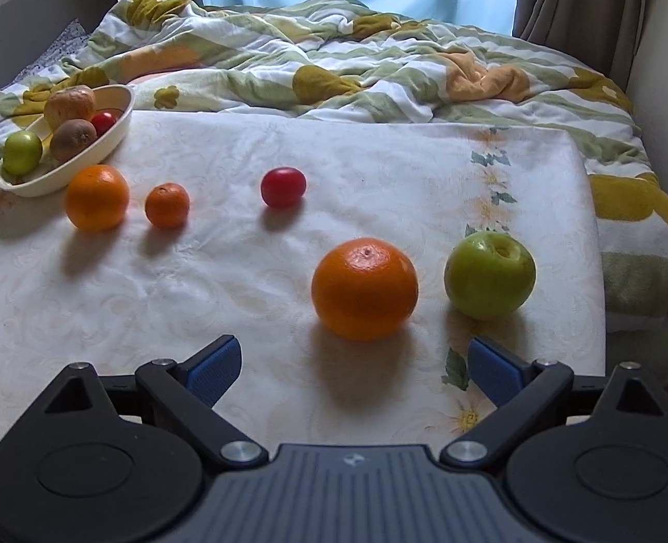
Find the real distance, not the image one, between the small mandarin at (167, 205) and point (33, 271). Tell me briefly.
It comes to 0.147 meters.
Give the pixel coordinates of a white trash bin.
This photo doesn't show any white trash bin.
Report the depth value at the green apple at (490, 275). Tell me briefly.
It's about 0.187 meters away.
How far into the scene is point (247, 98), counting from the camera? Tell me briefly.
About 0.722 meters.
